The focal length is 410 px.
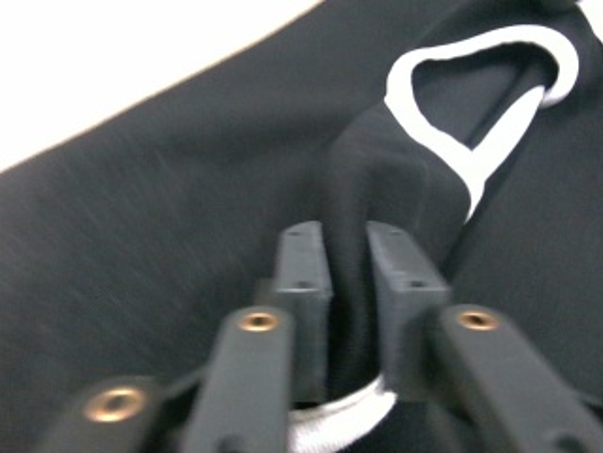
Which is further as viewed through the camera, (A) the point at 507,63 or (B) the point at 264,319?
(A) the point at 507,63

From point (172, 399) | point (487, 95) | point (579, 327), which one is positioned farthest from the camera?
point (487, 95)

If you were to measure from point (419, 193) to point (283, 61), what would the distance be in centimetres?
11.0

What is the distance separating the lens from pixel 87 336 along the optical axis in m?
0.132

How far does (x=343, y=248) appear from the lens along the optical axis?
11.8 centimetres

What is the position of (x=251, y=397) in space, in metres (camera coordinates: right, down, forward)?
(-0.007, 0.023, 0.055)

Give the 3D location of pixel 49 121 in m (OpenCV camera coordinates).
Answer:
(-0.112, -0.046, 0.182)

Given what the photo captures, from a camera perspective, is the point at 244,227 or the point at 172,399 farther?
the point at 244,227

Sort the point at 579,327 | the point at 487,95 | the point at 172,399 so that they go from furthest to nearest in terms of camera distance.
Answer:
1. the point at 487,95
2. the point at 579,327
3. the point at 172,399

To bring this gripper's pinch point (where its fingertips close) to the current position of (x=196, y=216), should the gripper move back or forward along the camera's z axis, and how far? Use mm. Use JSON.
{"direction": "forward", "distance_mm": 56}

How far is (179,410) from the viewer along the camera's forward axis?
0.064 metres

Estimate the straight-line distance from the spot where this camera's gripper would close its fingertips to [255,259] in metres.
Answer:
0.058

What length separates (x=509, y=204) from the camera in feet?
0.632

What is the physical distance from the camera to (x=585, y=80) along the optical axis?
0.223 m

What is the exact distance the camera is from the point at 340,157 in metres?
0.162

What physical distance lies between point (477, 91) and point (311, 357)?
18.7cm

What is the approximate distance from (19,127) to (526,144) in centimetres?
24.5

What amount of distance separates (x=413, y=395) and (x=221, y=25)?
0.736 feet

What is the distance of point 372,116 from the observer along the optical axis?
0.194m

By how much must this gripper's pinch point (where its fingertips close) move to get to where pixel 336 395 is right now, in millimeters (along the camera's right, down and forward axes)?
(-4, 30, -22)

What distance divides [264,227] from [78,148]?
0.089 m

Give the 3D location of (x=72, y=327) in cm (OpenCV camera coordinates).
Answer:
(-7.4, 3.3, 13.3)

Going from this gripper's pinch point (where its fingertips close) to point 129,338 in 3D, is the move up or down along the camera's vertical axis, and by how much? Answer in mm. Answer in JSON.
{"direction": "down", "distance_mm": 29}

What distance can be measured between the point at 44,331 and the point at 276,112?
129 millimetres

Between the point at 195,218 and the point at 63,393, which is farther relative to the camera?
the point at 195,218

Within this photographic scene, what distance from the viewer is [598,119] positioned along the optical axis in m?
0.226

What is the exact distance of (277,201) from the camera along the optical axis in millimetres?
177
